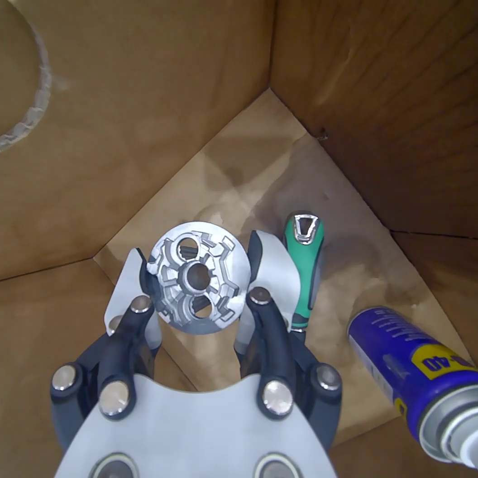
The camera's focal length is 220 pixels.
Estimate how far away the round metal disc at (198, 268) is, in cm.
10.8
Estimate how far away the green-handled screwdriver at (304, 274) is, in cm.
16.2
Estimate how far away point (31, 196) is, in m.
0.097
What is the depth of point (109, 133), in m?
0.098
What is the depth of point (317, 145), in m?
0.161
